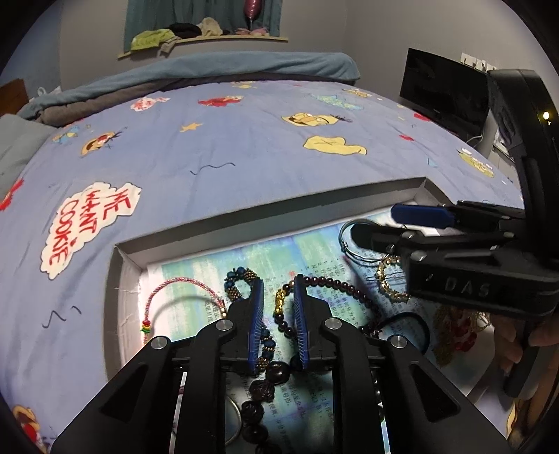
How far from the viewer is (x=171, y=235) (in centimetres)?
13.8

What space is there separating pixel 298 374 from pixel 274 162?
23.0 cm

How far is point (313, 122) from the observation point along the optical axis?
0.39 metres

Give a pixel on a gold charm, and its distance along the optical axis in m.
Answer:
[280, 301], 0.137 m

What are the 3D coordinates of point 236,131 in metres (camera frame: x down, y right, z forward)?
(-0.168, -0.074, 0.333)

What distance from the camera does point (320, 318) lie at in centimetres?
8.3

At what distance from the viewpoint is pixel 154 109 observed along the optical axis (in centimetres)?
47.1

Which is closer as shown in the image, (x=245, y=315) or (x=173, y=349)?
(x=173, y=349)

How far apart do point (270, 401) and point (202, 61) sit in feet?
3.57

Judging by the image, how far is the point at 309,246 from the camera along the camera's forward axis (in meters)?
0.17

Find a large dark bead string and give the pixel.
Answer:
(266, 388)

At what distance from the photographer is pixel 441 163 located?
1.048ft

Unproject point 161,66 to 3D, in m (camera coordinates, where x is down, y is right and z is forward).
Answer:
(-0.707, -0.509, 0.617)

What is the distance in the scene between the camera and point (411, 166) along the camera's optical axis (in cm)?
28.7

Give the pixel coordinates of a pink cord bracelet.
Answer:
(182, 290)

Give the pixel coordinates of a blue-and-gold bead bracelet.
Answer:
(241,275)

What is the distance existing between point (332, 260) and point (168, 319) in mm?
128

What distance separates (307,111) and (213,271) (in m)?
0.44

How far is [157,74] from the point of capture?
616 mm

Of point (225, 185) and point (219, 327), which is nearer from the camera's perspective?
point (219, 327)
